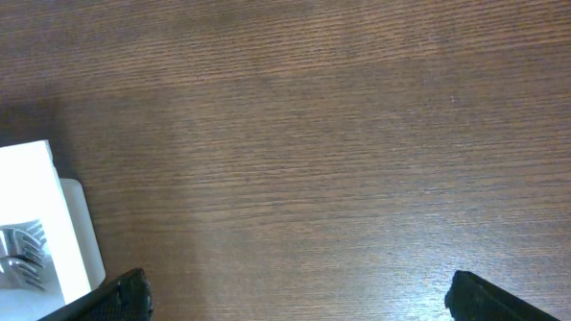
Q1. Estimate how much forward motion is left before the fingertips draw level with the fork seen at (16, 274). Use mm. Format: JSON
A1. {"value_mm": 107}

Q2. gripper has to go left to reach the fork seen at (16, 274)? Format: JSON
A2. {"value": true}

